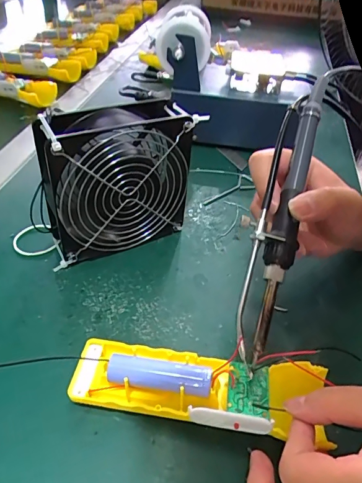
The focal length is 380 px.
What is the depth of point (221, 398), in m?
0.234
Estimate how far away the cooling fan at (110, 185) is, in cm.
33.2
